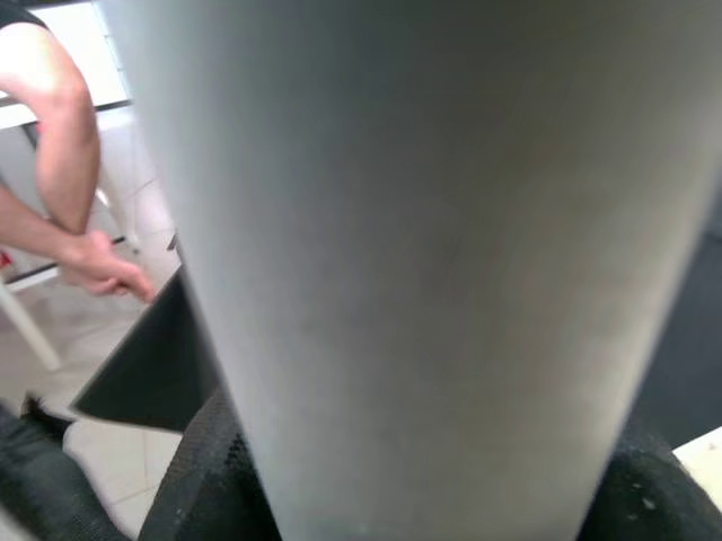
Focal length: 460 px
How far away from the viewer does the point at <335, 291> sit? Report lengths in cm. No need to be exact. 5 centimetres
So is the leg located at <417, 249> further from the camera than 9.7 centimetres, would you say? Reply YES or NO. NO
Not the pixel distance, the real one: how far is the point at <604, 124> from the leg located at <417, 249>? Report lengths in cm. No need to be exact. 2 centimetres
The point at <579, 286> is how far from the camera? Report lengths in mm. 46 millimetres
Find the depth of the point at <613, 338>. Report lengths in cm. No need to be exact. 5 centimetres
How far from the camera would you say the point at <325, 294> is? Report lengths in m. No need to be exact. 0.05 metres
